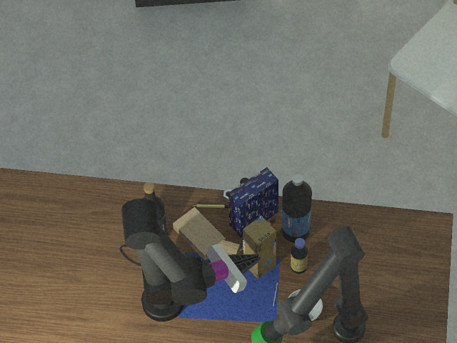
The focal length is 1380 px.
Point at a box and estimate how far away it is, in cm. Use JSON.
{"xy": [198, 232], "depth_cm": 425.6}
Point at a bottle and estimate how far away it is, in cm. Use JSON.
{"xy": [299, 256], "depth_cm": 412.1}
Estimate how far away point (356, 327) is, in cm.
405.5
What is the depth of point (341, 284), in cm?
379.9
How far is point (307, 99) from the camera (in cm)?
546.2
